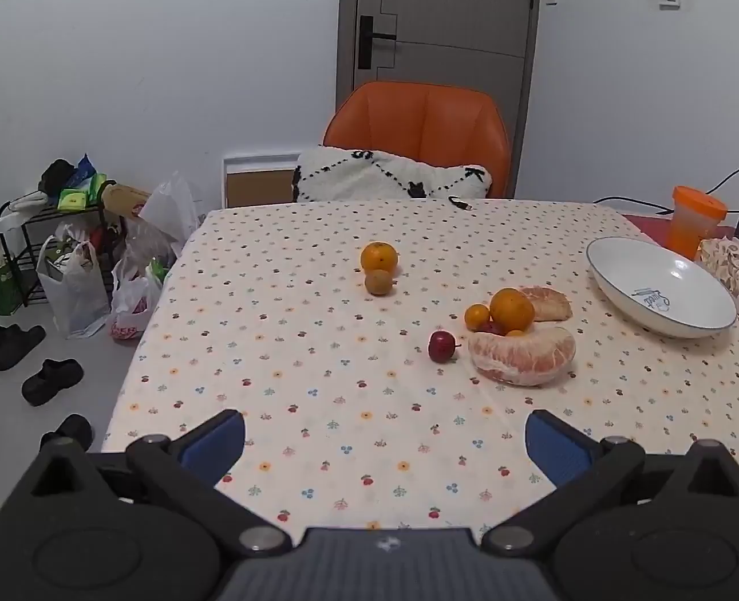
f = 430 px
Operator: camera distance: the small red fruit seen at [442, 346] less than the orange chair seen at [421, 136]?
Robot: Yes
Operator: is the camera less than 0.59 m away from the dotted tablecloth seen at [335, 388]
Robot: Yes
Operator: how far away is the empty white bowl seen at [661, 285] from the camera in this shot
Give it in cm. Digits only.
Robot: 43.4
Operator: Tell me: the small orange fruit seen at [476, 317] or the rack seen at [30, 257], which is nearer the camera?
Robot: small orange fruit
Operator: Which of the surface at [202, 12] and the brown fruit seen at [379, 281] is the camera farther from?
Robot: surface at [202, 12]
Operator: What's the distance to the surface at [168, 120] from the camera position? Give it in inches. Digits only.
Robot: 58.2
